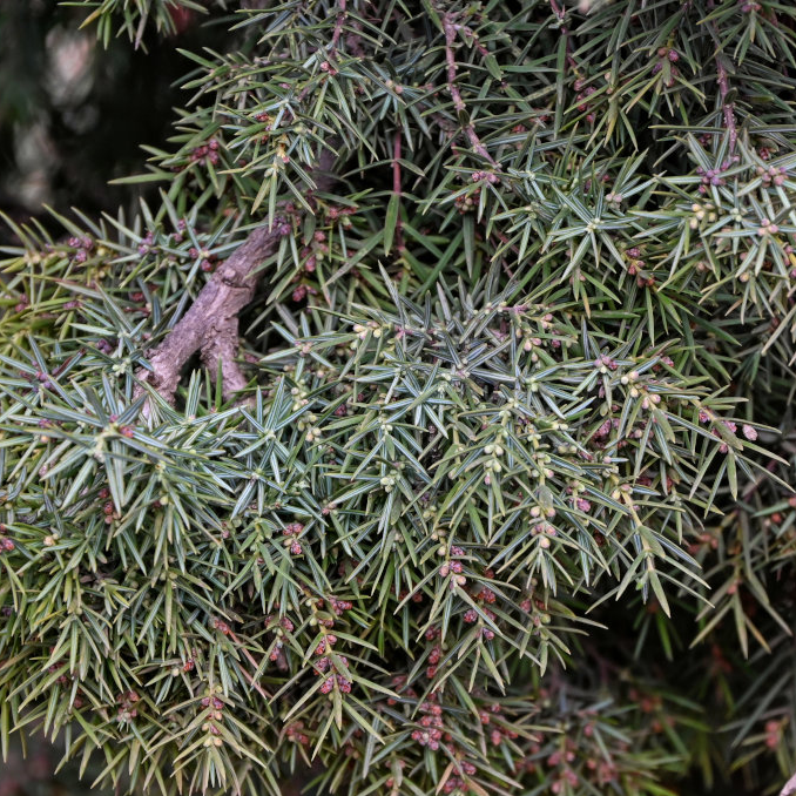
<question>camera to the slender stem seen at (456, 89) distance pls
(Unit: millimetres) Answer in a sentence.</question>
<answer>The slender stem seen at (456, 89) sits about 266 millimetres away.</answer>
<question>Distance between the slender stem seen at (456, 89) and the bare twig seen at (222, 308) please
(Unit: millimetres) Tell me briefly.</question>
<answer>Roughly 69 millimetres in a straight line.</answer>
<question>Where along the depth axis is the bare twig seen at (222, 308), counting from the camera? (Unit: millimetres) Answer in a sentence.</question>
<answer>The camera is 274 millimetres from the bare twig seen at (222, 308).</answer>
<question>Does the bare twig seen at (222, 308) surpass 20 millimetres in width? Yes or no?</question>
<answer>No</answer>
